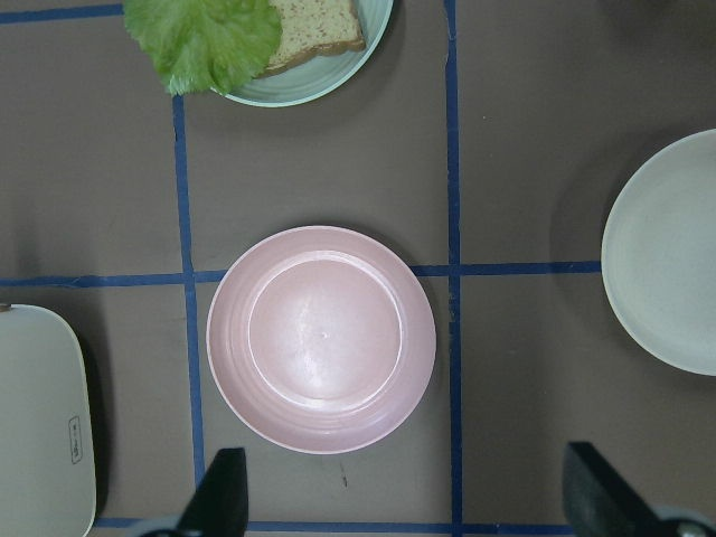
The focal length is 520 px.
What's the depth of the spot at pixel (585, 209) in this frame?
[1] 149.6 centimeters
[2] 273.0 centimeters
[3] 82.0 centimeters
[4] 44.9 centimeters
4
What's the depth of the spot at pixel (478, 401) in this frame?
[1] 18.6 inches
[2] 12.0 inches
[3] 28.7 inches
1
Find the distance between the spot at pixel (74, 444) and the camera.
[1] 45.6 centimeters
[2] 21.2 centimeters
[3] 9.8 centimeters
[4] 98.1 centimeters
1
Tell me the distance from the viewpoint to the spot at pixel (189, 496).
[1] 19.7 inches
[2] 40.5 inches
1
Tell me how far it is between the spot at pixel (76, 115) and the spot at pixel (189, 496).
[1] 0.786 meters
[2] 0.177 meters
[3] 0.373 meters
3
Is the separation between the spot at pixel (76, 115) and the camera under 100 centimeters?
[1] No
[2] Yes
2
